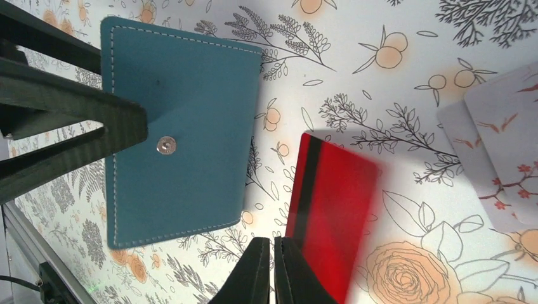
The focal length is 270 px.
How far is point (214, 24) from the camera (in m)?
0.168
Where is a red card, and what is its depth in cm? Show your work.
Location: (337, 175)
Endpoints: (289, 211), (365, 227)
Span in the image = √((365 − 289)² + (227 − 211)²) = 78 px
Actual span ≈ 4.2 cm
Depth = focal length × actual span ÷ span in the image = 270 × 4.2 ÷ 78 = 14.5 cm
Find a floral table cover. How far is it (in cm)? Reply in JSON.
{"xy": [372, 61], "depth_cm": 12.2}
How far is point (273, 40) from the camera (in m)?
0.147
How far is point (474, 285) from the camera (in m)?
0.114
